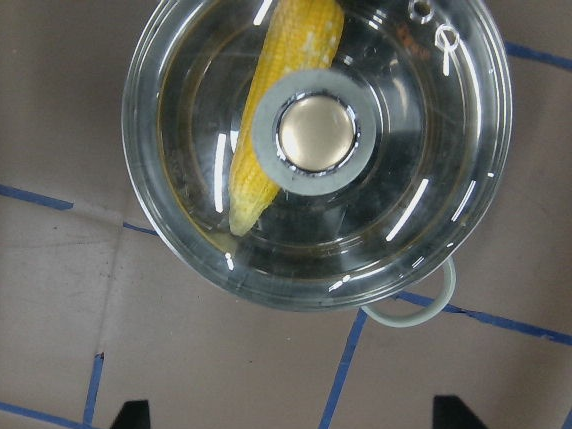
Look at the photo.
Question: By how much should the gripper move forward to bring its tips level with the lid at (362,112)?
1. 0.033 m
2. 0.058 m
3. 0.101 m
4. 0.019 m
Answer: 3

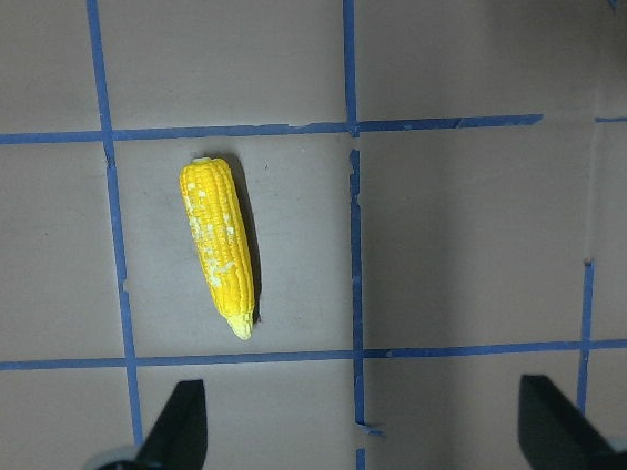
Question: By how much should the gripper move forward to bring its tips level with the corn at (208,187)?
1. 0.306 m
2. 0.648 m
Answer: 1

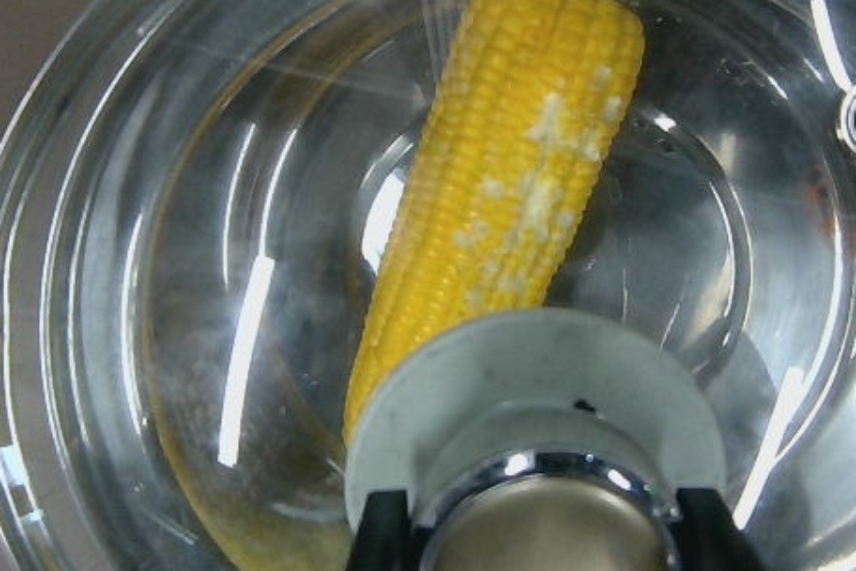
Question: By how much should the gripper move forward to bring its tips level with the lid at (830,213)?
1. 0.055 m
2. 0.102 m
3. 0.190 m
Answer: 2

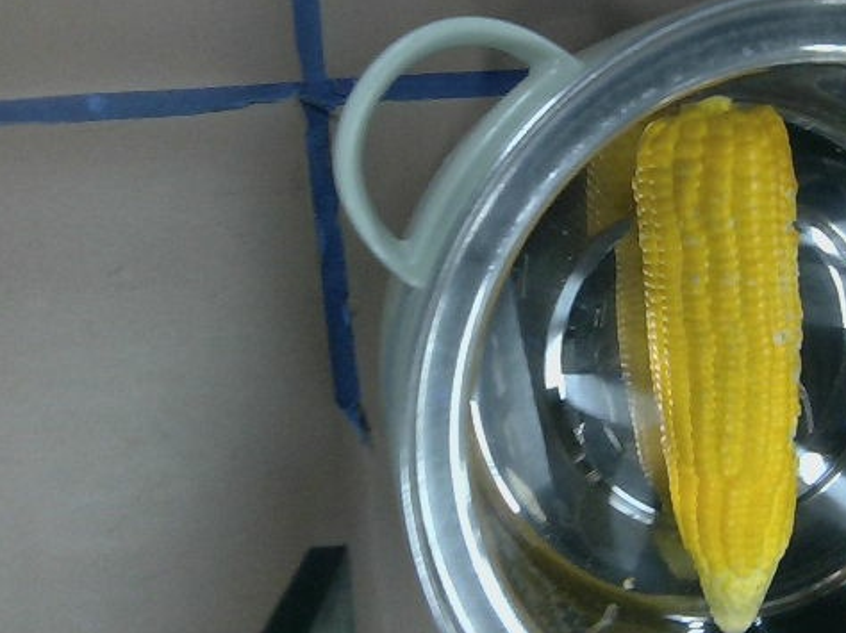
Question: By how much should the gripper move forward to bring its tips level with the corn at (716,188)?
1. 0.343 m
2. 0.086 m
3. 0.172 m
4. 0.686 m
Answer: 2

